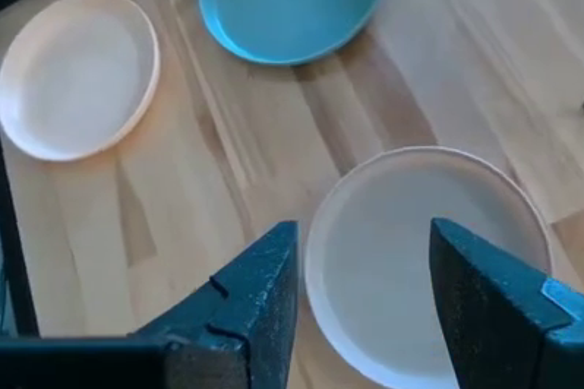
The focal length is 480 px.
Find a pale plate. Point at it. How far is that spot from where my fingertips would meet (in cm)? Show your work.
Where the fingertips would meet: at (367, 239), depth ≈ 10.9 cm
Pale plate: at (81, 68), depth ≈ 50.5 cm
Ahead = object depth - fingertip depth = 50.5 - 10.9 = 39.6 cm
Right of the fingertips ≈ -26.8 cm
Down from the fingertips ≈ -11.6 cm
Distance = √(ahead² + right² + down²) = √(39.6² + (-26.8)² + (-11.6)²) = 49.2 cm
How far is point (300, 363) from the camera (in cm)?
38.1
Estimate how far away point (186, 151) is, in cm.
45.3
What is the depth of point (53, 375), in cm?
3.5
